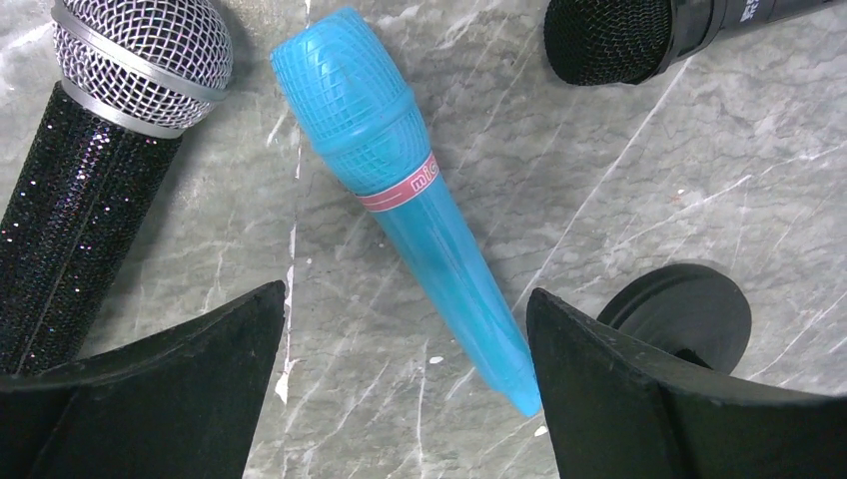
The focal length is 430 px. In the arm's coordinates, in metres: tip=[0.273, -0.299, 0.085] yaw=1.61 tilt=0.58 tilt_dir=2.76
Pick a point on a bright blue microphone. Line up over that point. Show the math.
Bright blue microphone: pixel (348, 92)
Spot straight below the gripper: (372, 226)
Error right in the image ≈ -0.013 m
Error up in the image ≈ 0.065 m
Image right, in the arm's axes = (cos(yaw), sin(yaw)) = (cos(1.61), sin(1.61)) = (-0.039, 0.999)
Image up, in the arm's axes = (-sin(yaw), cos(yaw)) = (-0.999, -0.039)
Move = error right · image right + error up · image up = -0.013 · (-0.039, 0.999) + 0.065 · (-0.999, -0.039) = (-0.064, -0.016) m
Goal = tip + move = (0.273, -0.299) + (-0.064, -0.016) = (0.209, -0.315) m
Length of the move = √((-0.064)² + (-0.016)²) = 0.066 m
Lined up already (within 0.02 m)? 0.066 ≥ 0.02, so no
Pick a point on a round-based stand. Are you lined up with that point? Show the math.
Round-based stand: pixel (680, 308)
Spot straight below the gripper: (372, 226)
Error right in the image ≈ 0.186 m
Error up in the image ≈ -0.061 m
Image right, in the arm's axes = (cos(yaw), sin(yaw)) = (cos(1.61), sin(1.61)) = (-0.039, 0.999)
Image up, in the arm's axes = (-sin(yaw), cos(yaw)) = (-0.999, -0.039)
Move = error right · image right + error up · image up = 0.186 · (-0.039, 0.999) + (-0.061) · (-0.999, -0.039) = (0.054, 0.188) m
Goal = tip + move = (0.273, -0.299) + (0.054, 0.188) = (0.327, -0.111) m
Length of the move = √(0.054² + 0.188²) = 0.196 m
Lined up (within 0.02 m)? 0.196 ≥ 0.02, so no
